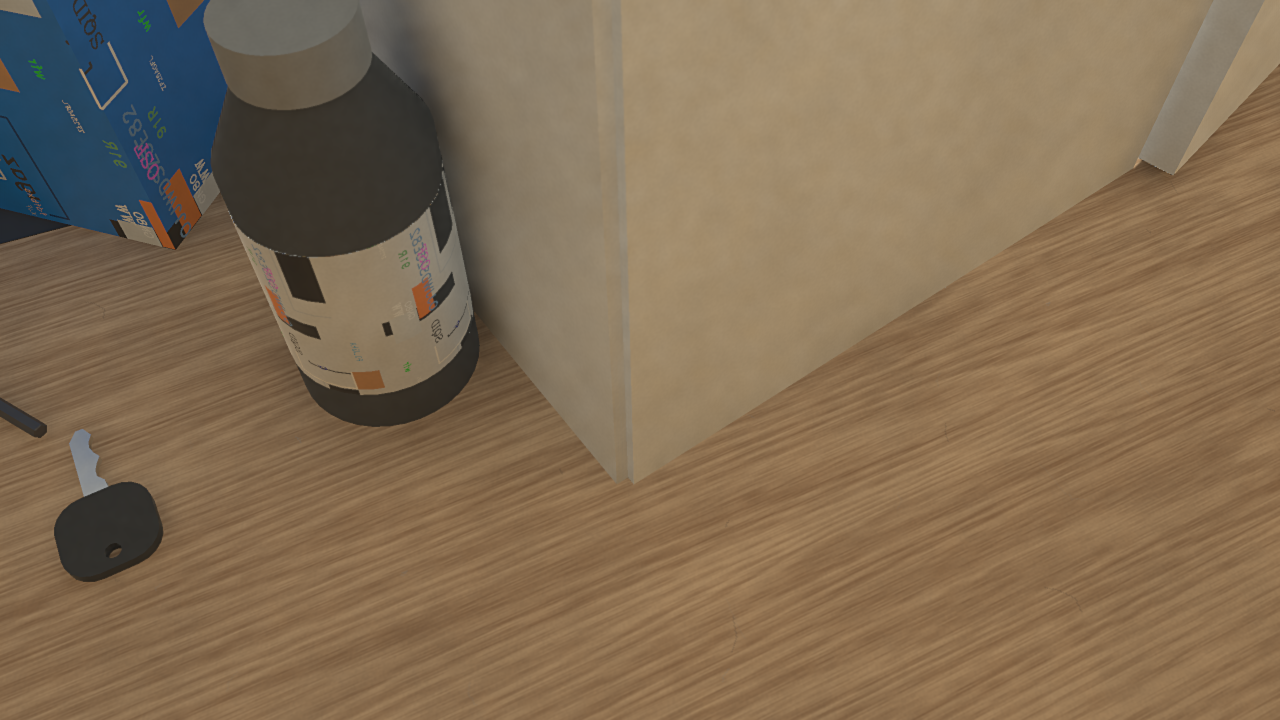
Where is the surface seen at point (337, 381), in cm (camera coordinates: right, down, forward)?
(-7.6, 0.5, 27.2)

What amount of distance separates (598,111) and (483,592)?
12.9 centimetres

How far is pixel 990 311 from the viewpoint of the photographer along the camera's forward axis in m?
0.309

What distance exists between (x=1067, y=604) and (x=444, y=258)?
169mm

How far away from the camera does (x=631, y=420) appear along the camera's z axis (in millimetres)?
253

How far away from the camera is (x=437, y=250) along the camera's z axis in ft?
0.832

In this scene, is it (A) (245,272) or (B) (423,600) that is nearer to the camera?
(B) (423,600)

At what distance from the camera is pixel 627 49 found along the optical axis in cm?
17.0

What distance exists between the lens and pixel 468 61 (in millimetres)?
218

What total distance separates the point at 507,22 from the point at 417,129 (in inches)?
1.98

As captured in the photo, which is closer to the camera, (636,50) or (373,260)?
(636,50)

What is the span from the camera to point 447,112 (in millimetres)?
244

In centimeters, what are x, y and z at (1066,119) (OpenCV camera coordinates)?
(11.4, -6.4, 28.9)

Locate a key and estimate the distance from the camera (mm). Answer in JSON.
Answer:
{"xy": [104, 521], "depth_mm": 268}

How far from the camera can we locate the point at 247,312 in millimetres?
312

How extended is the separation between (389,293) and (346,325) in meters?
0.014

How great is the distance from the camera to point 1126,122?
0.316 m

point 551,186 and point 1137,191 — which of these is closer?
point 551,186
